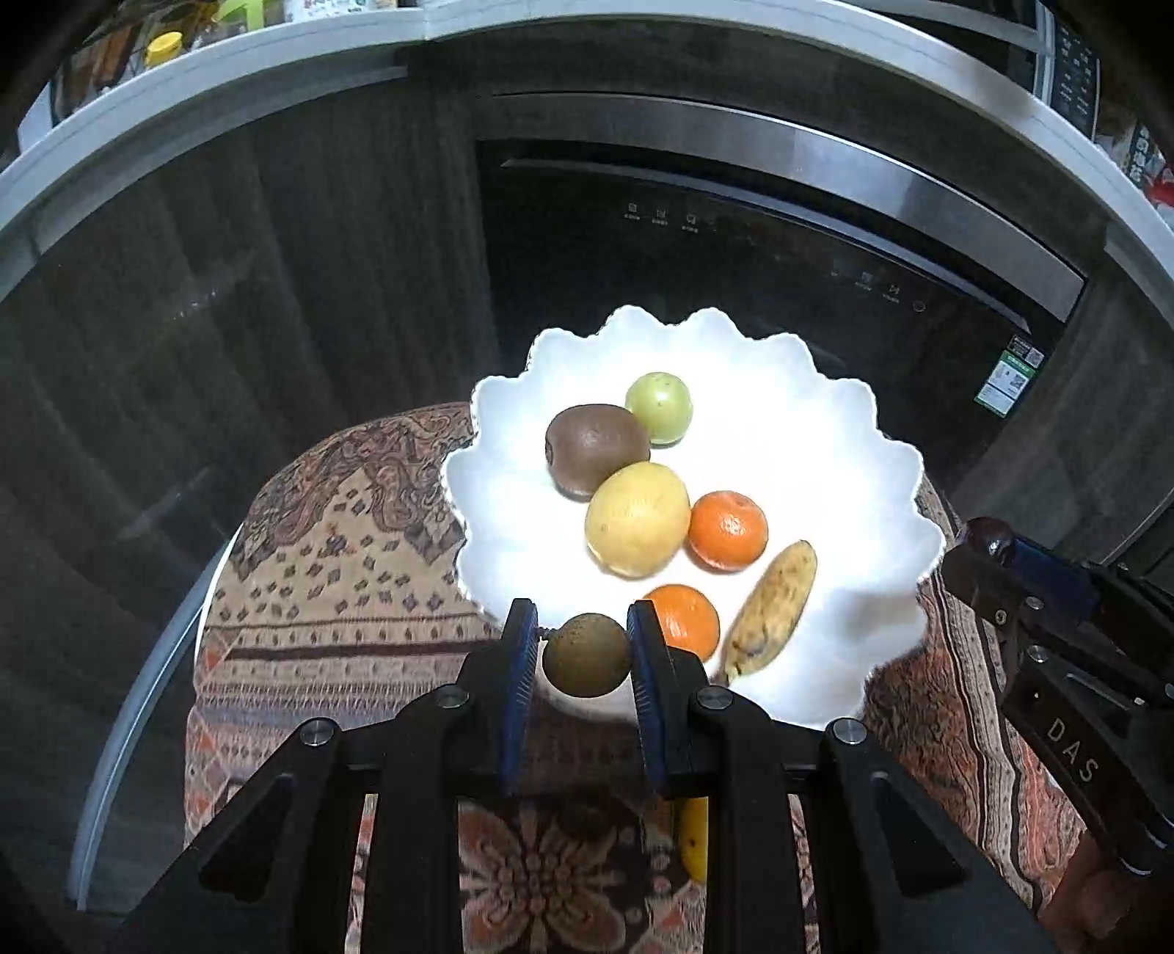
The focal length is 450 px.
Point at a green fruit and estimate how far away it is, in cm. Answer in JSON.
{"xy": [659, 408], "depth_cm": 28.6}
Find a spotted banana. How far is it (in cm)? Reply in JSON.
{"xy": [775, 606], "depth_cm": 21.6}
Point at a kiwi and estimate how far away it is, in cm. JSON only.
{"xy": [596, 446], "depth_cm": 25.2}
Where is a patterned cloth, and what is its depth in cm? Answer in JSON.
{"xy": [331, 588], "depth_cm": 25.4}
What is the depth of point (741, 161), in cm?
27.3
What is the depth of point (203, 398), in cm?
26.0
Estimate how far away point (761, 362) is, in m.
0.302
